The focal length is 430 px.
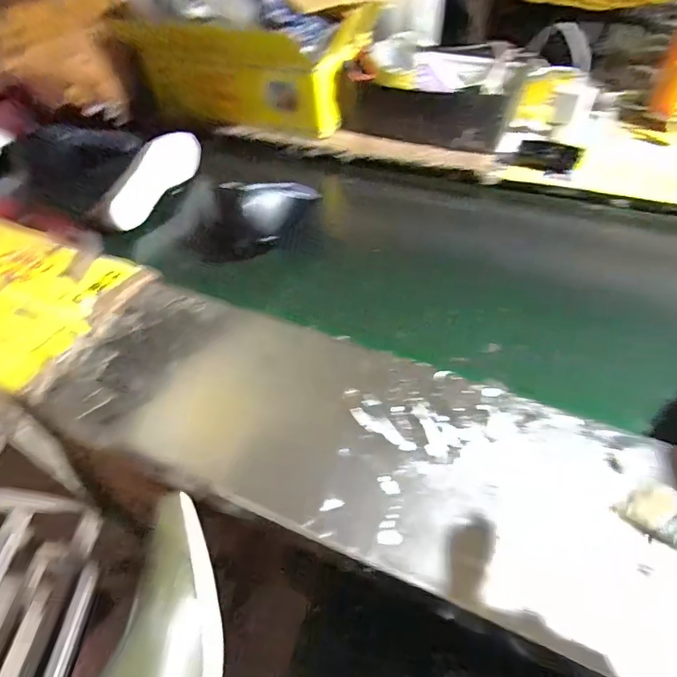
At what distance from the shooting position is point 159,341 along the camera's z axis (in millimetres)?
531

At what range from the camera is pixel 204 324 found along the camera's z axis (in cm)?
55.5

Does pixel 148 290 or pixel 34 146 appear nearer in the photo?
pixel 148 290

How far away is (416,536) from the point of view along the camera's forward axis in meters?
0.39

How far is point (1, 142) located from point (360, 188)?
2.543 feet

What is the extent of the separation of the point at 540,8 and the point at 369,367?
6.750 ft

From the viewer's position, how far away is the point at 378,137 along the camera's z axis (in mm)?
850

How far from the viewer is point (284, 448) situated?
0.78 m

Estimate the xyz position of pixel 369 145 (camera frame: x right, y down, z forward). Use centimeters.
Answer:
(6.0, -37.9, 84.9)

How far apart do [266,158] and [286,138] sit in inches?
2.19

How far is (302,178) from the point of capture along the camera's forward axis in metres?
0.86

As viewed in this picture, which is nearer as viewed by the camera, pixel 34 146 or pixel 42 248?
pixel 42 248

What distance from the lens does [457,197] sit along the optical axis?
0.80 m

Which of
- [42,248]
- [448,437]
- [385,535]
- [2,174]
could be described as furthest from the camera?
[2,174]

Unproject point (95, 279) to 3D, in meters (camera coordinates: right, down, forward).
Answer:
(-0.343, -0.083, 0.612)

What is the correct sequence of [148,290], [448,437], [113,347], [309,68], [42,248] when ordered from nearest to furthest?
1. [448,437]
2. [113,347]
3. [148,290]
4. [42,248]
5. [309,68]

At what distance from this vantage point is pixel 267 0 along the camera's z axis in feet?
2.28

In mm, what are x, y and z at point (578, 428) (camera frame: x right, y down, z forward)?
(243, 91, 438)

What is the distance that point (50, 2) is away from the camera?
2.542 feet

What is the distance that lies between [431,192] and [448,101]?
0.16m

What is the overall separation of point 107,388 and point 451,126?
72.7cm

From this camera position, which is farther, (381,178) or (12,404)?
(381,178)

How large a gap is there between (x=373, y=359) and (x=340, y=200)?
446mm
